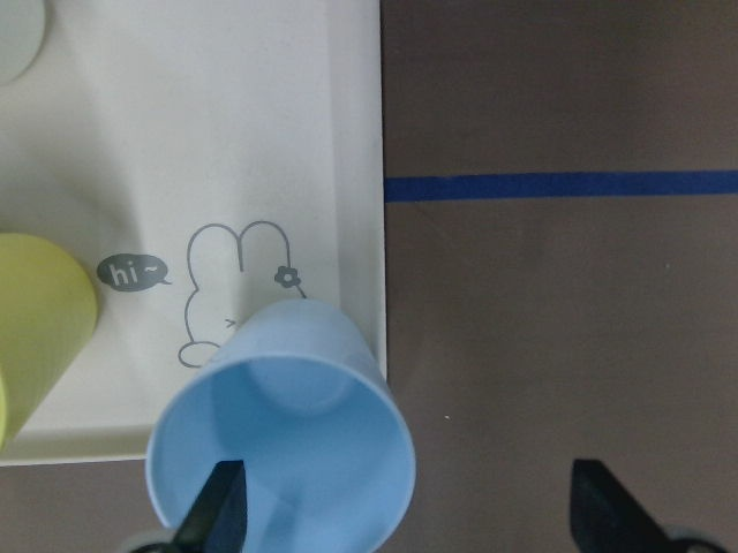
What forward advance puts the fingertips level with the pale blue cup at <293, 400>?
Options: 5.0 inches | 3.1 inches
3.1 inches
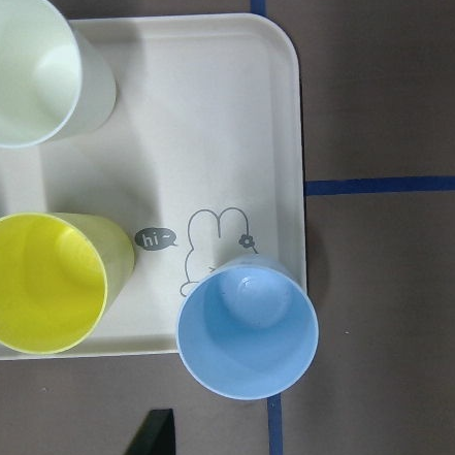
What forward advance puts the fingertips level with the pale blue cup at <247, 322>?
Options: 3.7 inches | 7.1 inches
7.1 inches
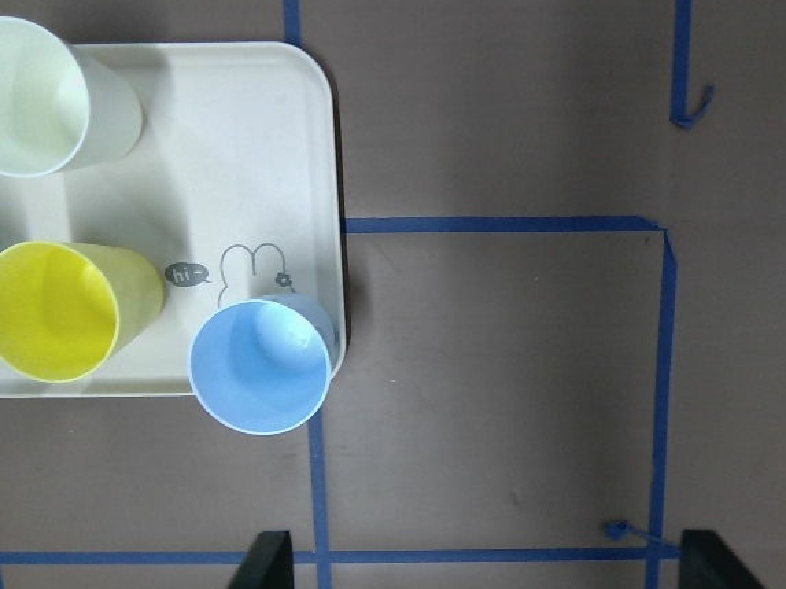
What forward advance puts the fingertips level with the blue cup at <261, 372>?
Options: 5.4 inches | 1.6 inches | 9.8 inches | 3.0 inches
9.8 inches
